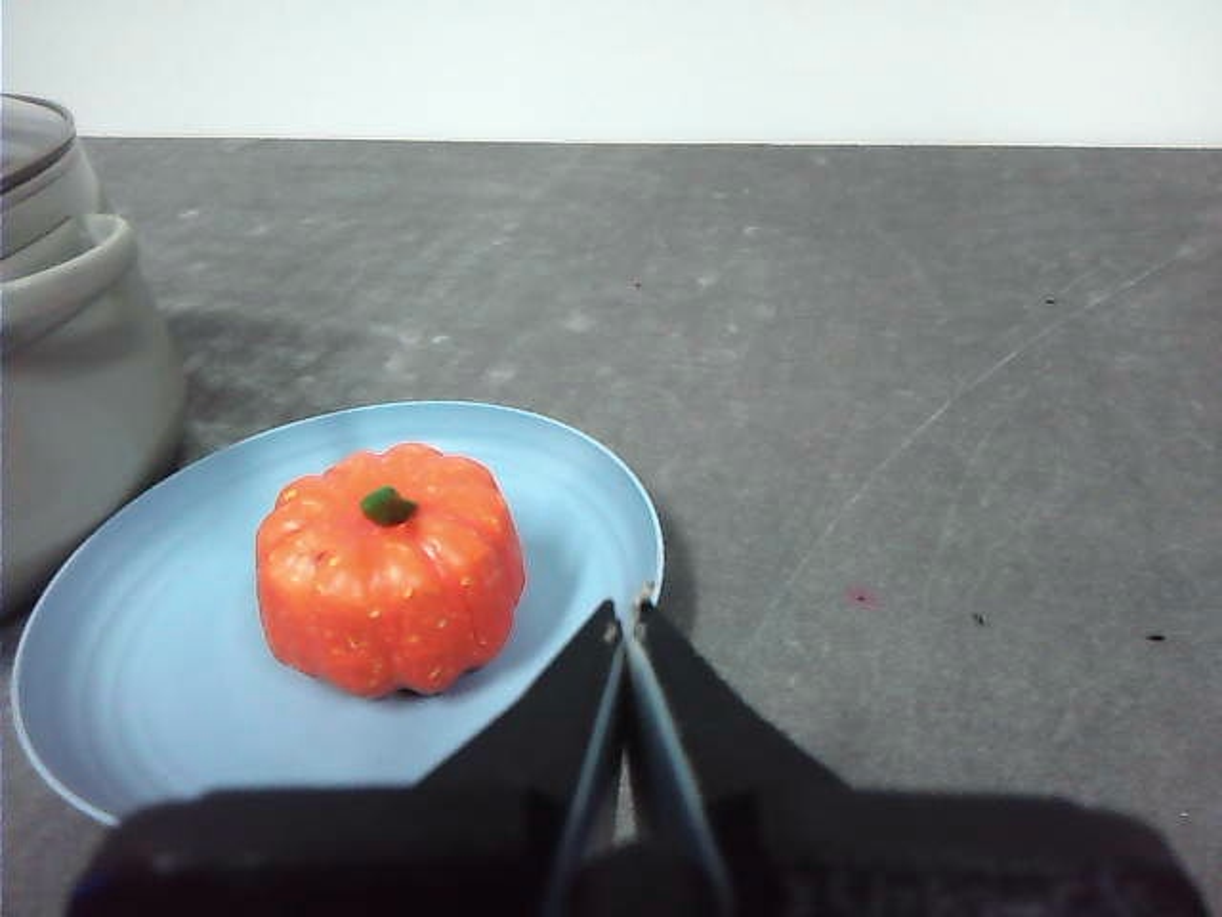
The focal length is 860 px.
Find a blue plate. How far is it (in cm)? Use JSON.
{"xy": [155, 696], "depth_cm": 26.9}
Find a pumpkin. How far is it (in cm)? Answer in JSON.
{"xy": [388, 554], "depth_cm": 24.0}
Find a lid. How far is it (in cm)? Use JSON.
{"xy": [35, 128], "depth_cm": 31.8}
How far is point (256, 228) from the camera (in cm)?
61.7
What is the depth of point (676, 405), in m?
0.40
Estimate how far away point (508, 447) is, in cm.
35.2
